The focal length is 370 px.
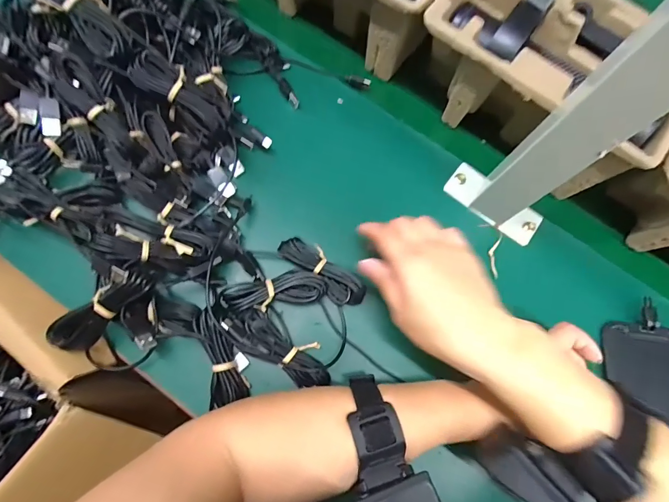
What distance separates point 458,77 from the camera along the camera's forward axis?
356 mm

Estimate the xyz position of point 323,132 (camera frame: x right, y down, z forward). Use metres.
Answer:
(-0.012, -0.129, 0.404)

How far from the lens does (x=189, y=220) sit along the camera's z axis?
0.322 meters

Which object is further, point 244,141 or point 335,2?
point 335,2

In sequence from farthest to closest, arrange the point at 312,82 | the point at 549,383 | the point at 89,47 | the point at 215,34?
the point at 312,82
the point at 215,34
the point at 89,47
the point at 549,383

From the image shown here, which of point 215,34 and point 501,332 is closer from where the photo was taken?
point 501,332

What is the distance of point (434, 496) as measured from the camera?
0.252 m

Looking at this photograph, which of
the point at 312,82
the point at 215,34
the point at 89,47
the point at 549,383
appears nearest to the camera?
the point at 549,383

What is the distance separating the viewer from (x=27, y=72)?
1.027 ft

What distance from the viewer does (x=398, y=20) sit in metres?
0.349

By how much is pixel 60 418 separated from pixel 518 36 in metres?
0.490

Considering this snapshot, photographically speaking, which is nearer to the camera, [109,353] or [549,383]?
[549,383]

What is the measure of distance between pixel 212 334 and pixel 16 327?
0.148 m

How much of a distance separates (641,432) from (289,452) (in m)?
0.211

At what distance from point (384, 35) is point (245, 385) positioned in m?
0.357

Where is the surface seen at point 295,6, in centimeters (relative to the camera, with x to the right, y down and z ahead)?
(-4.5, -27.9, 42.5)

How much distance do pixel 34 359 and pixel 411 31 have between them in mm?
427

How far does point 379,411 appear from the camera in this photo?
0.883 feet

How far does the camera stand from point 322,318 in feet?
1.125

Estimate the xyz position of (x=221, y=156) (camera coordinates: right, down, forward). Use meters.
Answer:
(-0.111, -0.092, 0.363)

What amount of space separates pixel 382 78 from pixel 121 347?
15.10 inches

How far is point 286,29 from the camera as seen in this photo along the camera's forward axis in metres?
0.426

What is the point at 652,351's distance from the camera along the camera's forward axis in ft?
1.134
